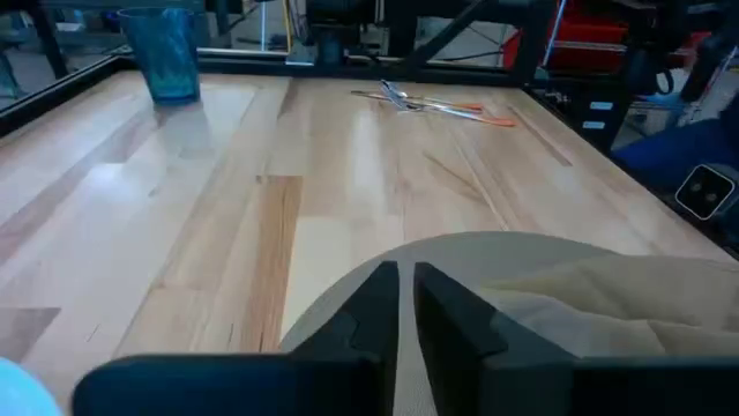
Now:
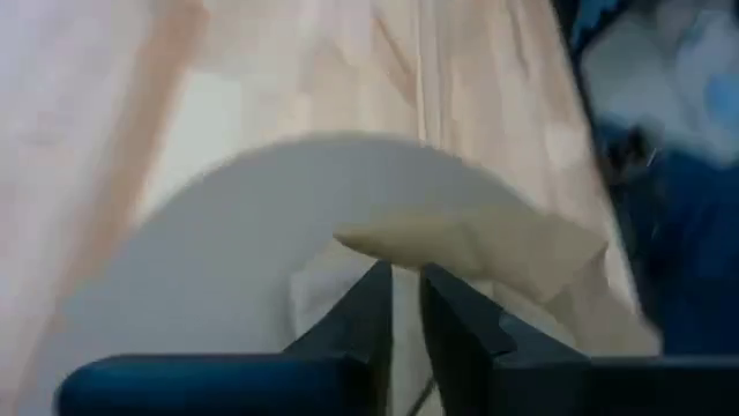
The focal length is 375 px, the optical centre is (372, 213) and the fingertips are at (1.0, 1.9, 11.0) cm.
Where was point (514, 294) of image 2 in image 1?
[674, 328]
